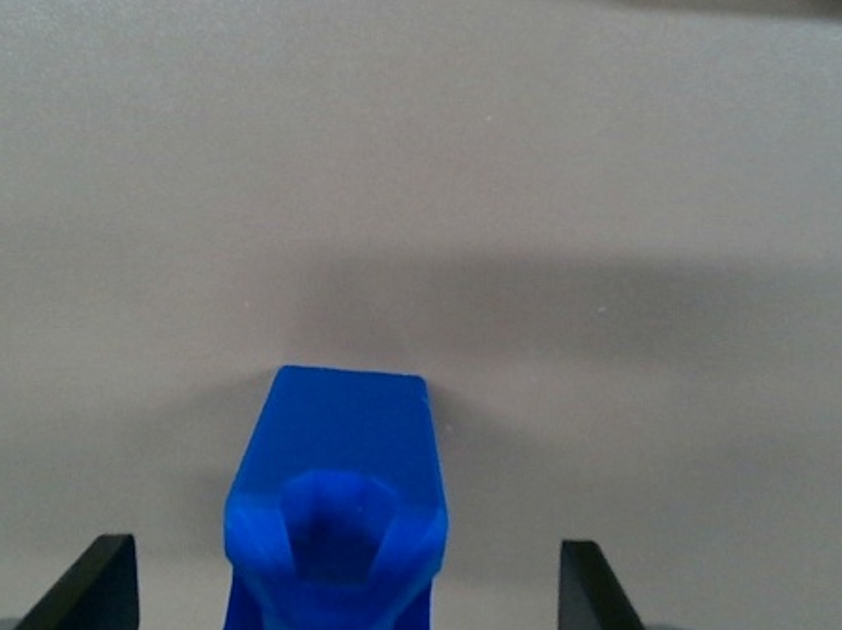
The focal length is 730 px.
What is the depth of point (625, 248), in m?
0.214
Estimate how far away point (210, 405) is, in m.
0.220
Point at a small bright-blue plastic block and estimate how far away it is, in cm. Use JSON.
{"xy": [336, 509], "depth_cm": 15.7}
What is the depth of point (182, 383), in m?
0.218
